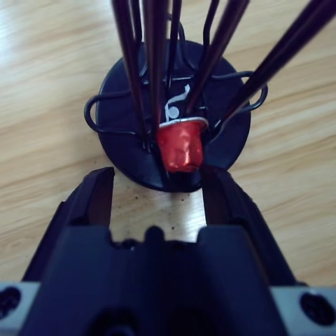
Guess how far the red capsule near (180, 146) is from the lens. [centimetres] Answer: 11.4cm
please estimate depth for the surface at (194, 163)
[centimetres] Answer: 11.7cm
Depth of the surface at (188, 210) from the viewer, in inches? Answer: 6.0in
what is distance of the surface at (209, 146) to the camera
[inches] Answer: 6.0in
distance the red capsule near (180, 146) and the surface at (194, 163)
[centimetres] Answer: 1.2cm
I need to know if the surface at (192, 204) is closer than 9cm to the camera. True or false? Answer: false
